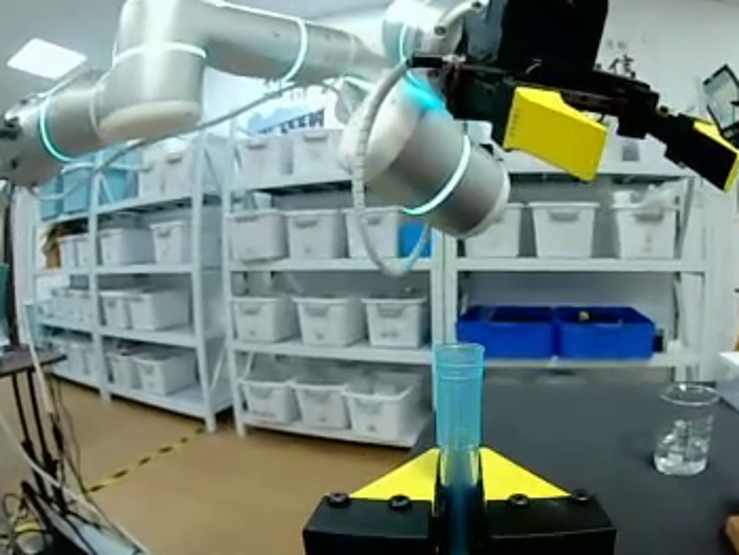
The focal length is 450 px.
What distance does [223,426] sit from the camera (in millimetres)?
2479

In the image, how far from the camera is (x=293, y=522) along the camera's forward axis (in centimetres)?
151.0

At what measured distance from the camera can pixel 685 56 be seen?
1.854m

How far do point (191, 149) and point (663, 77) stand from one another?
2714 millimetres

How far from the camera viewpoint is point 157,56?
16.87 inches

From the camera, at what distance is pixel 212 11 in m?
0.467

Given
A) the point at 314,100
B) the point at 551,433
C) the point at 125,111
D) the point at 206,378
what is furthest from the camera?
the point at 314,100

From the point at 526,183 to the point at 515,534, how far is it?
229.7cm

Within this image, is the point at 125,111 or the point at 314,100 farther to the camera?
the point at 314,100

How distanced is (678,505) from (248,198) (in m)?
2.699

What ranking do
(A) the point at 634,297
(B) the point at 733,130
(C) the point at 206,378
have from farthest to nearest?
(C) the point at 206,378, (A) the point at 634,297, (B) the point at 733,130

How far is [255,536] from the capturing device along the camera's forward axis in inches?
55.14

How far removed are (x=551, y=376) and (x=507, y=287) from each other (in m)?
0.561

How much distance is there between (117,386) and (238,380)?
124.2 cm

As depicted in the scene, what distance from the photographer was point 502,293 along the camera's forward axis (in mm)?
2362

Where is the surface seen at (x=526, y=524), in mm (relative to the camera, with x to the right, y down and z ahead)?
(29, 49, 75)

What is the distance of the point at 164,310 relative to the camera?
8.942 feet

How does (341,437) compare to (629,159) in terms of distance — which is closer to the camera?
(629,159)

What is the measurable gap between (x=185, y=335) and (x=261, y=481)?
3.580 feet

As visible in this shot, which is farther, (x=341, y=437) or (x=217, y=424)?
(x=217, y=424)

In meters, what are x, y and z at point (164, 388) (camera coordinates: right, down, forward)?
(-1.371, 0.693, 2.647)

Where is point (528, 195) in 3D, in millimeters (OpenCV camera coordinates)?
(805, -428, 2171)

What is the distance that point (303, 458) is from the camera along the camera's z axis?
2064 mm
